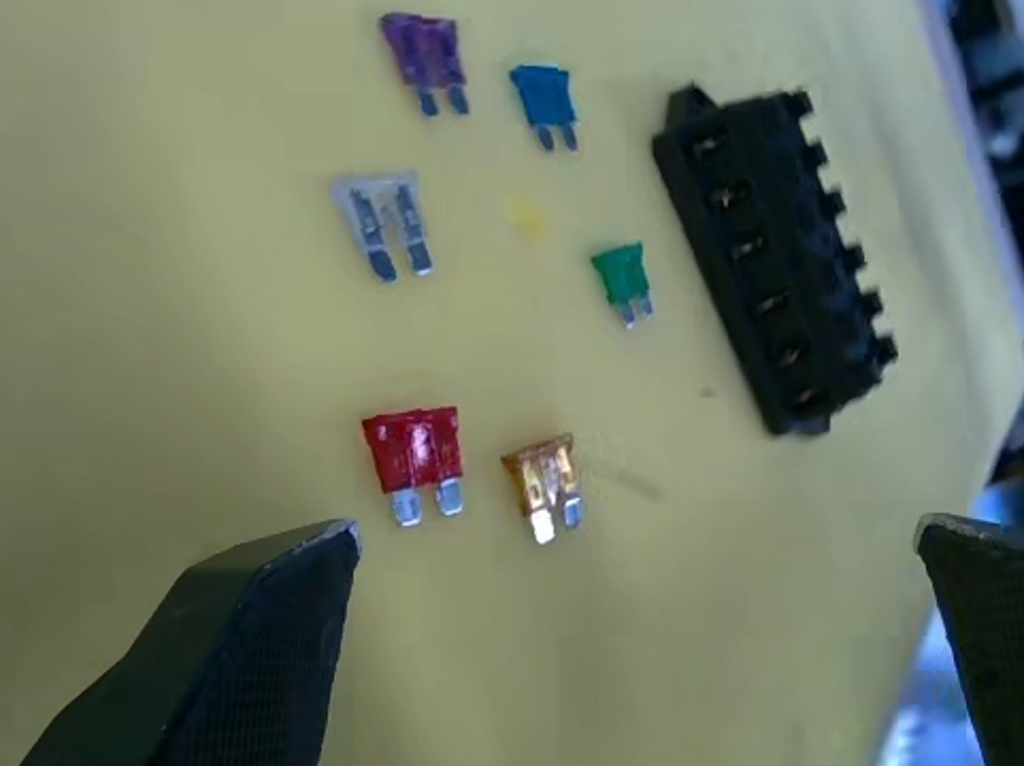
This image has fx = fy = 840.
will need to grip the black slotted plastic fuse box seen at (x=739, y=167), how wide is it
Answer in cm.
I'd say 4.0cm.
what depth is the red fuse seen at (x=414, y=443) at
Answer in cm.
It's roughly 14.0cm from the lens.
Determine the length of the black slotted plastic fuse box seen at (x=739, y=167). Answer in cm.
Probably 8.9cm.
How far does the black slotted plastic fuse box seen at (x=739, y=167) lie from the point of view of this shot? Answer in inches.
9.0in or so.
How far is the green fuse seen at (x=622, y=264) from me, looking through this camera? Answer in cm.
Maybe 20.3cm.
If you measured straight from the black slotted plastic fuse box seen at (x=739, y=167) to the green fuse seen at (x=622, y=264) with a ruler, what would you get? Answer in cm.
They're about 5.3cm apart.
